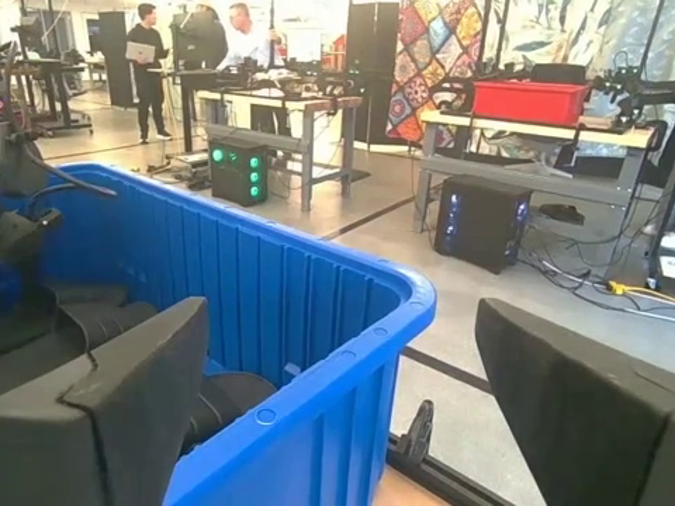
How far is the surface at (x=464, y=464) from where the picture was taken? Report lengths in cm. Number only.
149.4
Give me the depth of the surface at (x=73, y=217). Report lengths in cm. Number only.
60.0
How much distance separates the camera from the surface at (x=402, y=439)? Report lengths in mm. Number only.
434
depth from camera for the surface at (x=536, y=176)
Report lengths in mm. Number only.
2720
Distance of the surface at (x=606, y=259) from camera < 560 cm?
Yes.
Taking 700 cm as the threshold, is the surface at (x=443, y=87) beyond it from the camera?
No.
